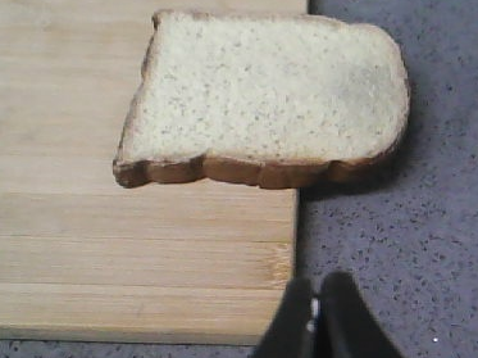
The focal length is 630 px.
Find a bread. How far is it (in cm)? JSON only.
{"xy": [268, 102], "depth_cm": 31.3}
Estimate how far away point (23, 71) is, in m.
0.345
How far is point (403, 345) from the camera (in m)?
0.273
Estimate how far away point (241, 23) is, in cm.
34.5
